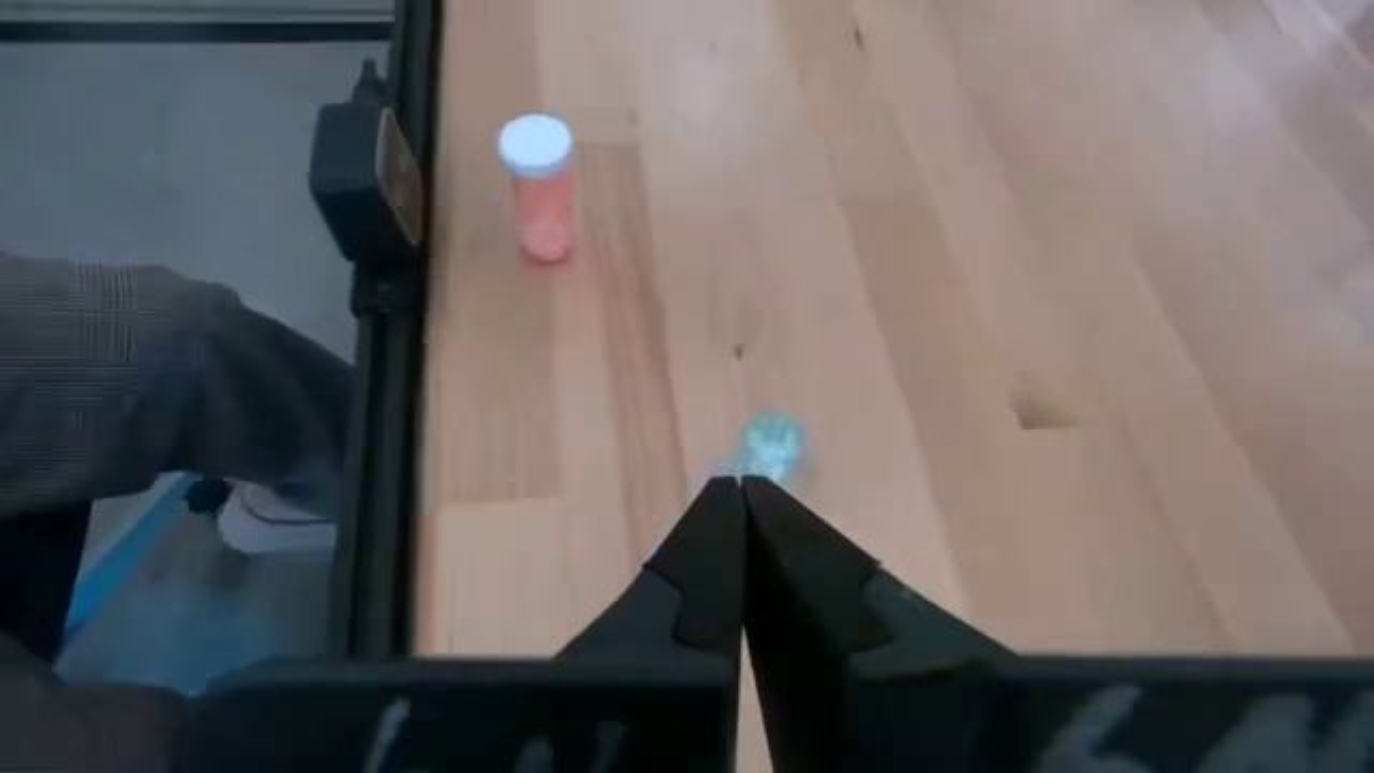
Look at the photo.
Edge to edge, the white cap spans 27 mm.
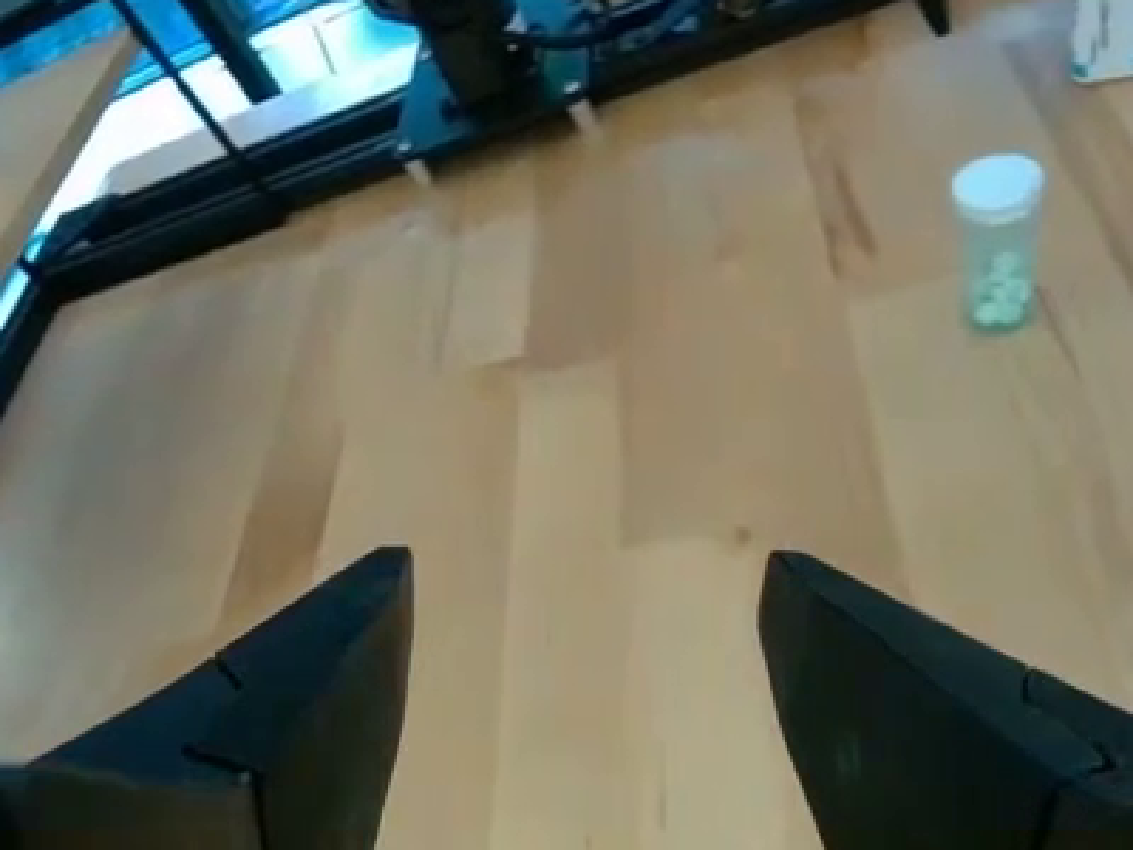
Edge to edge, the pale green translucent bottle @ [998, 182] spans 22 mm.
